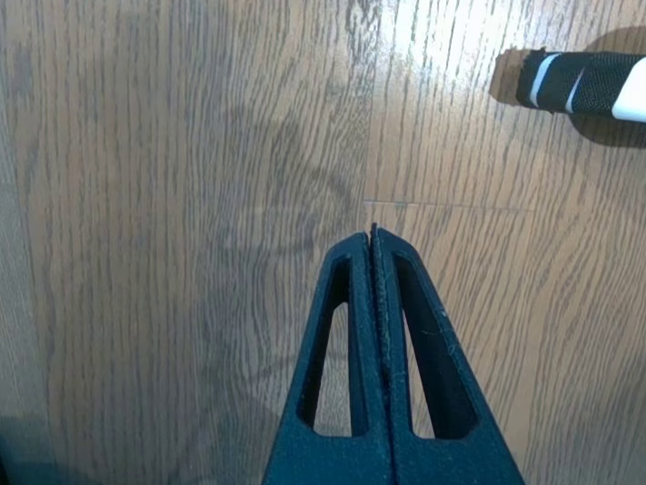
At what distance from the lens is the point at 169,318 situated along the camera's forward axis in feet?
1.496

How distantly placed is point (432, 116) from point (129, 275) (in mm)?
254

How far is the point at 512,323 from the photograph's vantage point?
1.507 ft

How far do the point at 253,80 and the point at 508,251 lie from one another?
22.4 centimetres

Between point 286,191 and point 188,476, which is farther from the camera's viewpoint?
point 188,476

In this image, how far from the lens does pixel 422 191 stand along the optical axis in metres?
0.426

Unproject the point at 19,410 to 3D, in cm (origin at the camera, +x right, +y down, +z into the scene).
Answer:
(-25.9, 14.2, 48.3)

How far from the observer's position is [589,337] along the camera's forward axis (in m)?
0.465

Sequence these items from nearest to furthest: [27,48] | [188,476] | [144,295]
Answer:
[27,48]
[144,295]
[188,476]

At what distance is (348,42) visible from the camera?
1.298ft

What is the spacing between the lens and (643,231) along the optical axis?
440 millimetres

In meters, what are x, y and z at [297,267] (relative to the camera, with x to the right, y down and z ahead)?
(-0.021, 0.019, 0.442)

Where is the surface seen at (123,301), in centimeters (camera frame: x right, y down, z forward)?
(-15.7, 4.6, 45.2)

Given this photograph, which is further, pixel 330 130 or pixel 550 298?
pixel 550 298

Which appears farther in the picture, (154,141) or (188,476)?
(188,476)

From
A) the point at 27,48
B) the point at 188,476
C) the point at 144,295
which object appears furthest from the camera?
the point at 188,476

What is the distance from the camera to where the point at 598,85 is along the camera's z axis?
314mm

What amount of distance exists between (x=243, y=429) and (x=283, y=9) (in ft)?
1.075

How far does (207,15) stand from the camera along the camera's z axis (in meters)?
0.391

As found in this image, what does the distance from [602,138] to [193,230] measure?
303 millimetres

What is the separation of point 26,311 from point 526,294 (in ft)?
1.287

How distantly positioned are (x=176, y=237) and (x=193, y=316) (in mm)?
64

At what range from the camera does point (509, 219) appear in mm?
433
